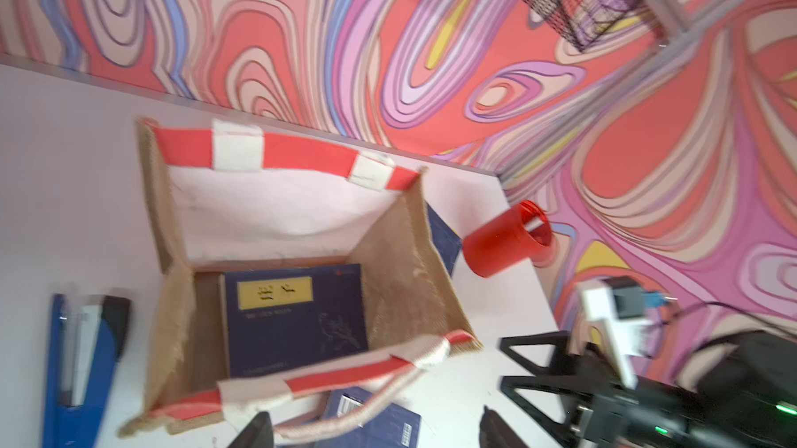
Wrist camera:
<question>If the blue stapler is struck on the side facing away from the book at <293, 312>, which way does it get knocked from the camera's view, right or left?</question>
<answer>Right.</answer>
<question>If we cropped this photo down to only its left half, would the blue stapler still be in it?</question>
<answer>Yes.</answer>
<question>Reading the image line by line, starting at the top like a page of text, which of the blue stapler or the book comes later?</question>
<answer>The blue stapler.</answer>
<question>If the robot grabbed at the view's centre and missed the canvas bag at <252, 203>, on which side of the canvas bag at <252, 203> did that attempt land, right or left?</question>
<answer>Right.</answer>
